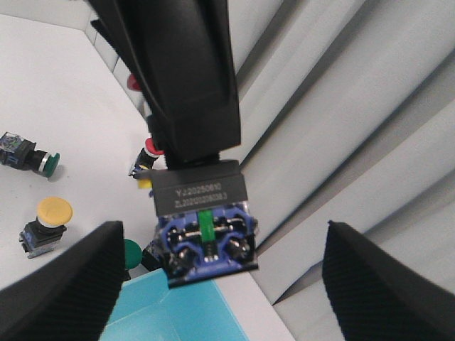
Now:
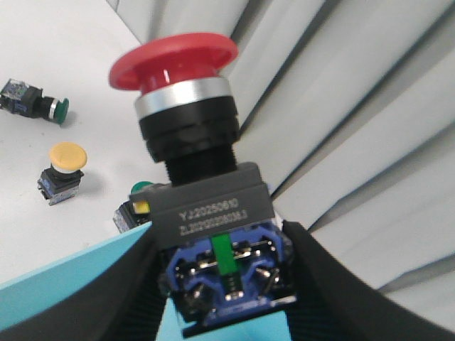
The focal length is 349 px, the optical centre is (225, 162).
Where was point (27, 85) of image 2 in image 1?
[22, 139]
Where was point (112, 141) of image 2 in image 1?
[97, 196]
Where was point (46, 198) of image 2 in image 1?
[26, 251]
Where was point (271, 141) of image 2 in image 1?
[251, 205]
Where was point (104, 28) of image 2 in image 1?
[101, 88]
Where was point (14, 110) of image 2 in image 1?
[6, 162]
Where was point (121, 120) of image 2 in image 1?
[108, 176]
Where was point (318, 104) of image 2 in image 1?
[294, 174]
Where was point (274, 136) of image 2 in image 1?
[253, 200]
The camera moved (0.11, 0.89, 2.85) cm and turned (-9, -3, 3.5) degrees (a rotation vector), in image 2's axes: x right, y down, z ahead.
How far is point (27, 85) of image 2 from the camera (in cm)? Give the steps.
Match in image 1: (22, 139)
Lens distortion: small
With the camera's turn undone = (22, 139) rotated by (9, 3, -3.5) degrees = (39, 96)
Parallax in x = 39 - 27 = 12 px
Pixels from centre = 39 - 225 = -186 px
Depth = (focal length × move right - pixels from centre × move ahead) / parallax = (349 × 0.11 - (-186) × 2.85) / 12 = (38.39 - (-530.1)) / 12 = 568.49 / 12 = 47.4 cm
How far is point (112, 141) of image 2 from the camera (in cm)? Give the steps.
Match in image 1: (97, 196)
Lens distortion: small
With the camera's turn undone = (97, 196) rotated by (9, 3, -3.5) degrees = (118, 148)
Parallax in y = 148 - 141 = 7 px, too small to triangulate
Depth ≈ 52.6 cm
